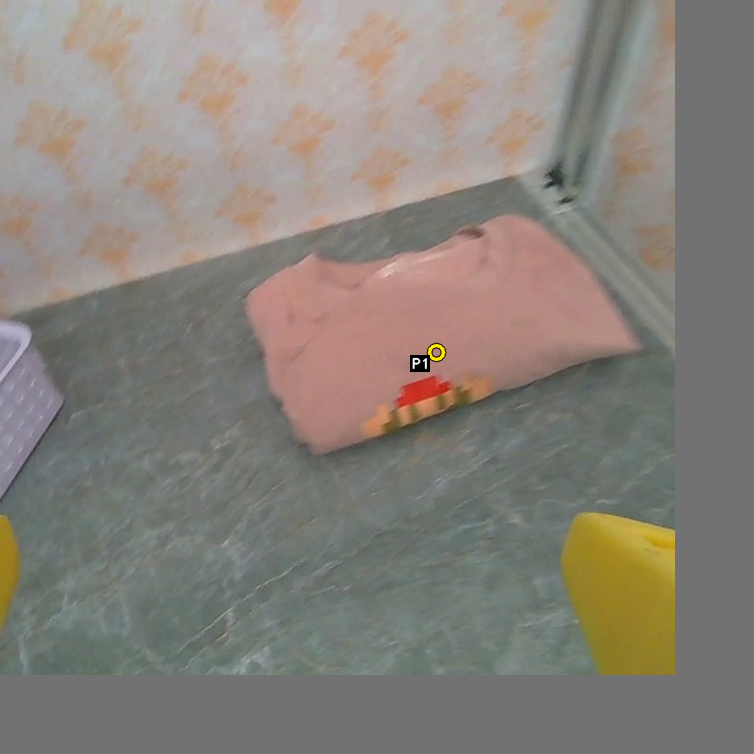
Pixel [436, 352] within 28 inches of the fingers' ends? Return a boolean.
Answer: True
